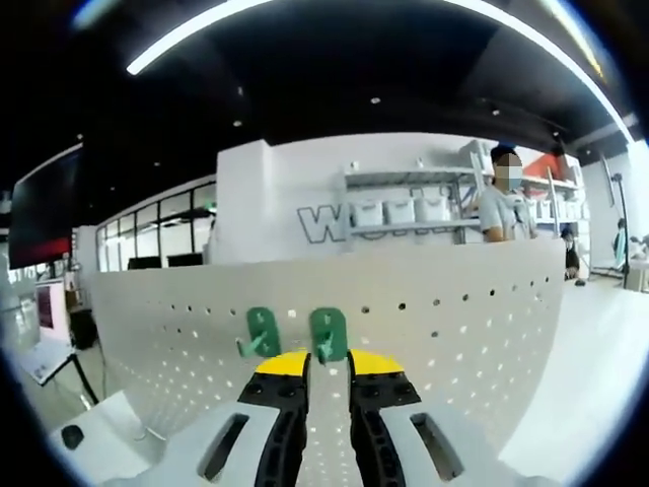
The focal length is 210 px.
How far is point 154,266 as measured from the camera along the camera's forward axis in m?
2.202

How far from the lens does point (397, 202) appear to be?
1937 millimetres

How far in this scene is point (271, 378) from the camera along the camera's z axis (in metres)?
0.069

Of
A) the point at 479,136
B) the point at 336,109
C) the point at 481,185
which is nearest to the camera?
the point at 481,185

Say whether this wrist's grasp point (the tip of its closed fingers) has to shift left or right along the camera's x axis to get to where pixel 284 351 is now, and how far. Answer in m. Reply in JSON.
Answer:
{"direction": "left", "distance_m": 0.045}

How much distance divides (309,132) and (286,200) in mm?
948

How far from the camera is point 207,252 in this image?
238.0cm

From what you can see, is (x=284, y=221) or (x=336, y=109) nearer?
(x=336, y=109)

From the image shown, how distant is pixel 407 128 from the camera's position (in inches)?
92.64

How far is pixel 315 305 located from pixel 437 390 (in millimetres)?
131

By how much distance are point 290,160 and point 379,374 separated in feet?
9.546

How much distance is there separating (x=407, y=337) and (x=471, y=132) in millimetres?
3346

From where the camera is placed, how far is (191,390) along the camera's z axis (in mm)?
171

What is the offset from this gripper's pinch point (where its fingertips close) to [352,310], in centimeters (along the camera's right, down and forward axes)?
(0.5, -1.4, 1.7)

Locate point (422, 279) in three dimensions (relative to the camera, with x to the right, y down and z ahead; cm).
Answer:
(6.5, 2.0, 13.8)

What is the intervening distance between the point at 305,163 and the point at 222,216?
127.9 cm

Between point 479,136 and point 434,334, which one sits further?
point 479,136

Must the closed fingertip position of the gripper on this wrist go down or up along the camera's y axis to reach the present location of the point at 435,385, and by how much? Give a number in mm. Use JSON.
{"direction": "down", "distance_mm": 57}

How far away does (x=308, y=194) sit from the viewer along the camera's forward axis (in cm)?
264.1

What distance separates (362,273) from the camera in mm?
143

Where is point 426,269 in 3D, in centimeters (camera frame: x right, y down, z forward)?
(6.8, 1.3, 13.8)

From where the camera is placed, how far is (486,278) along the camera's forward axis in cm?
13.1

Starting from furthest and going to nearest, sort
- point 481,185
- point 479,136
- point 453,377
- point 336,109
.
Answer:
point 479,136 → point 336,109 → point 481,185 → point 453,377

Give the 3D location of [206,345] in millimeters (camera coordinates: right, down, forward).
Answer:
(-113, 87, 162)

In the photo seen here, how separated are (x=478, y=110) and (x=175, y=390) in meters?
3.177

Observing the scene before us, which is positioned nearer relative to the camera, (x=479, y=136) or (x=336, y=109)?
(x=336, y=109)

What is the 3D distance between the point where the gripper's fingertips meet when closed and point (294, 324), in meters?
0.042
